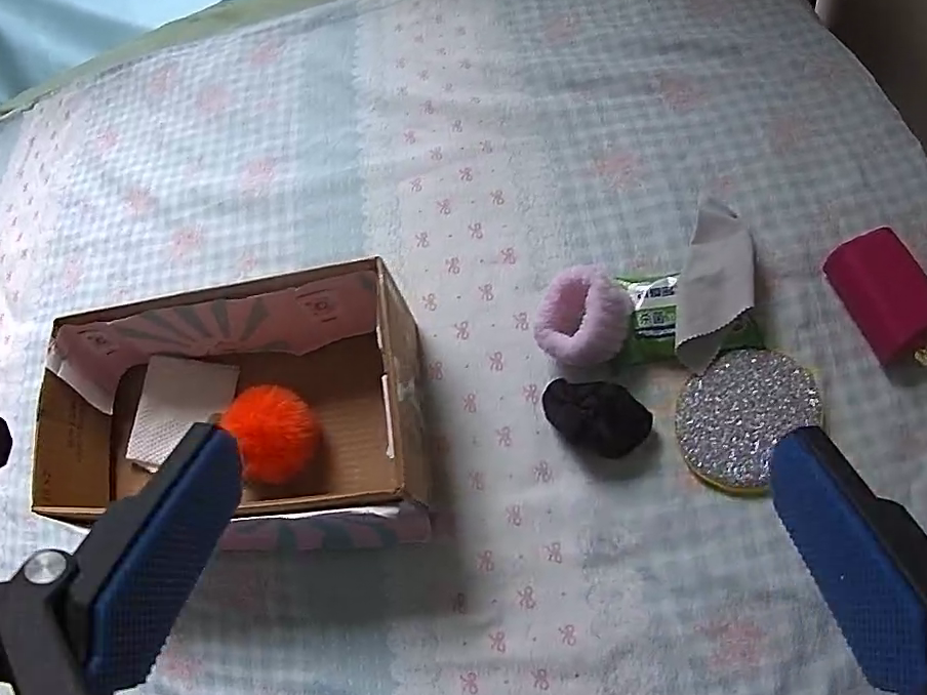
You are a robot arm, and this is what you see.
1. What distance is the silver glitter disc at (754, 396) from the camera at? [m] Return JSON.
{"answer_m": 0.42}
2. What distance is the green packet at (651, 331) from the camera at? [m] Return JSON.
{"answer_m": 0.45}
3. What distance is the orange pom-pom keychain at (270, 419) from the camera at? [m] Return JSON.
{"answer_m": 0.42}
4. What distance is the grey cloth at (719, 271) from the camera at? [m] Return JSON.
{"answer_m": 0.45}
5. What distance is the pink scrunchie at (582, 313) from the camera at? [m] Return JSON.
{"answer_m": 0.45}
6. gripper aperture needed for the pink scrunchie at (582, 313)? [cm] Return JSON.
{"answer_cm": 6}
